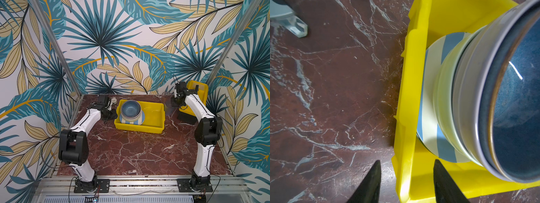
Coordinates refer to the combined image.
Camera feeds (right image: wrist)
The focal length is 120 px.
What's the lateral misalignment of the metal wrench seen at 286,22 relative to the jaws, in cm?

Roughly 15.7 centimetres left for the metal wrench seen at 286,22.

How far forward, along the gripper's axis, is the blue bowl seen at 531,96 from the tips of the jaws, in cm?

About 6.9 centimetres.

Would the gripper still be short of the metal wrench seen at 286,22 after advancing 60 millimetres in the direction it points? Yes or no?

Yes.

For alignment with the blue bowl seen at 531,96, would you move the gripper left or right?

Easy: right.

